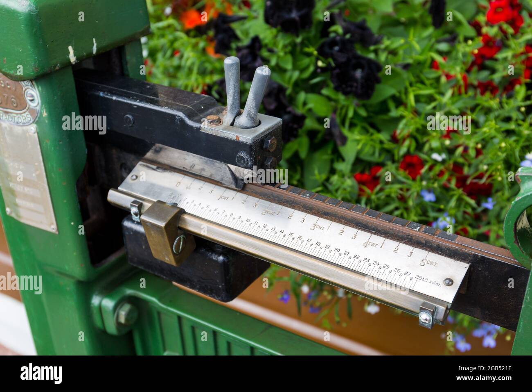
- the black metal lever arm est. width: 2.2 inches
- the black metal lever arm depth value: 33.0 inches
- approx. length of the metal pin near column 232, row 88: 2.4 inches
